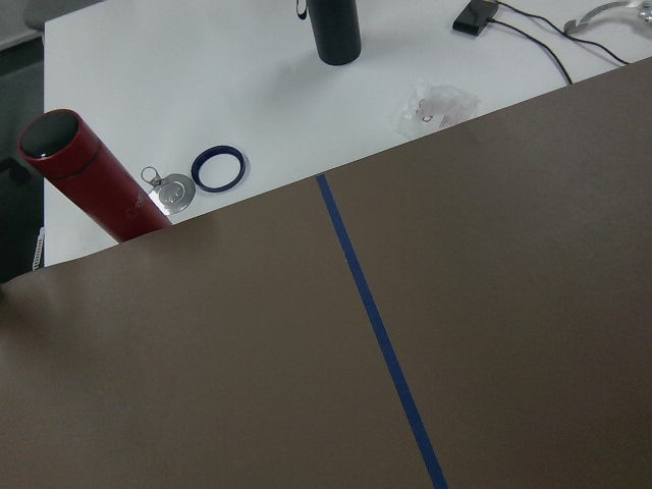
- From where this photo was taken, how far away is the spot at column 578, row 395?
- 381 mm
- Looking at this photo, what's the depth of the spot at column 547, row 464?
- 364 mm
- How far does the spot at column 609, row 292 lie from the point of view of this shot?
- 411 mm
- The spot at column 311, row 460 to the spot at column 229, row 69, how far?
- 593 mm
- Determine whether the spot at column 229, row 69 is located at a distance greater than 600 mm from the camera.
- yes
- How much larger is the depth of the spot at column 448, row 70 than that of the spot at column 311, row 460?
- 281 mm
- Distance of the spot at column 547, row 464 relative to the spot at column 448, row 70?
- 517 mm
